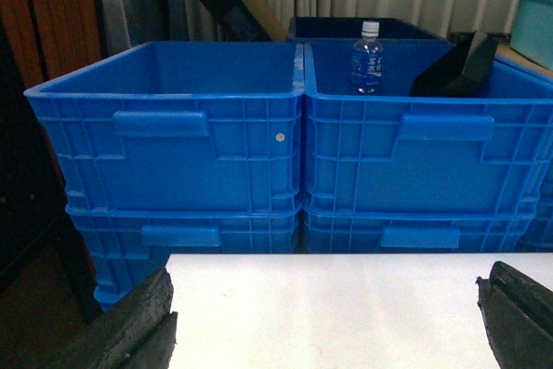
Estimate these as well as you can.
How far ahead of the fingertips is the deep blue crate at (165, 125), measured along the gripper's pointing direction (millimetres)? About 317 millimetres along the axis.
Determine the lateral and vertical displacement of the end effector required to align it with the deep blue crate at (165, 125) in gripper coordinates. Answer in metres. It's 0.149 metres left and 0.072 metres down.
